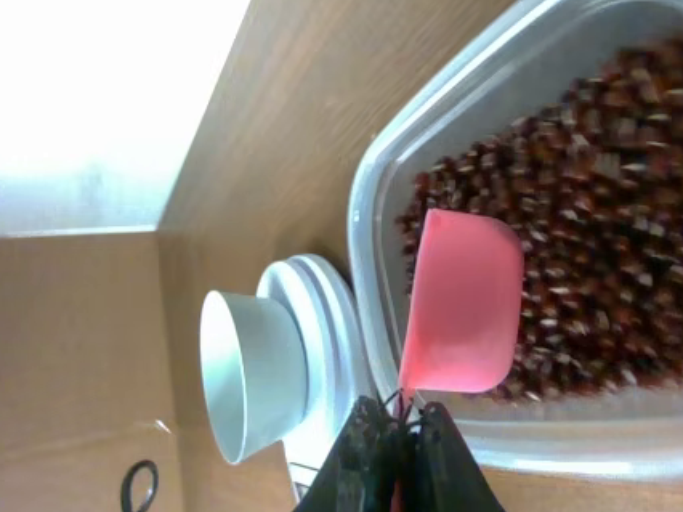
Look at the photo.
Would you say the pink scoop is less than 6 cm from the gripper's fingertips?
Yes.
